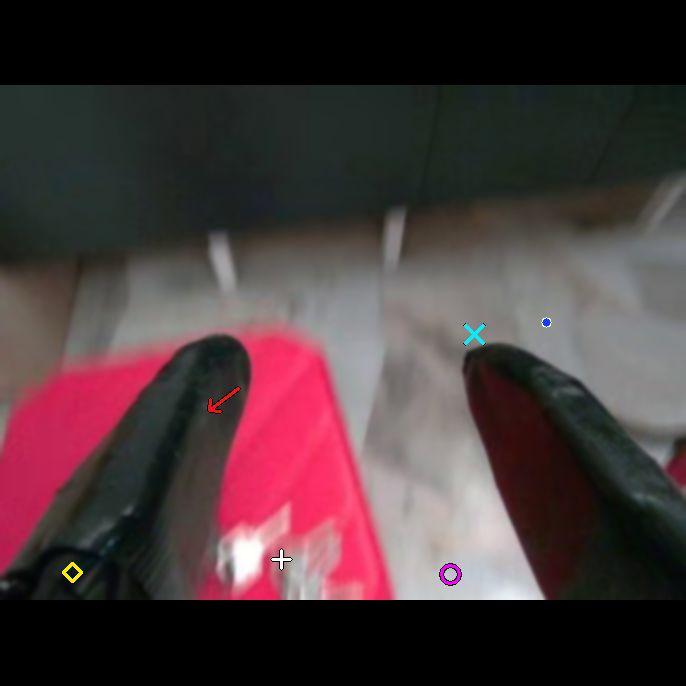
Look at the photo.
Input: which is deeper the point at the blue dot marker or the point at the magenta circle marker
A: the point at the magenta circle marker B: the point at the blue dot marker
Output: B
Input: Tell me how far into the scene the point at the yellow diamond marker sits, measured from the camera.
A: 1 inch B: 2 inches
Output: B
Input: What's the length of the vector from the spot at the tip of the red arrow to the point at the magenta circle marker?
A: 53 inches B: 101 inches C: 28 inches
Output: C
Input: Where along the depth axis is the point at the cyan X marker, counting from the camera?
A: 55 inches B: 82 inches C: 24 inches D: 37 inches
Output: D
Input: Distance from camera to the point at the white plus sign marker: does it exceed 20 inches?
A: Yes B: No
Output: B
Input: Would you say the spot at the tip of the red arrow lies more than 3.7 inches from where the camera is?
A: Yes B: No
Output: B
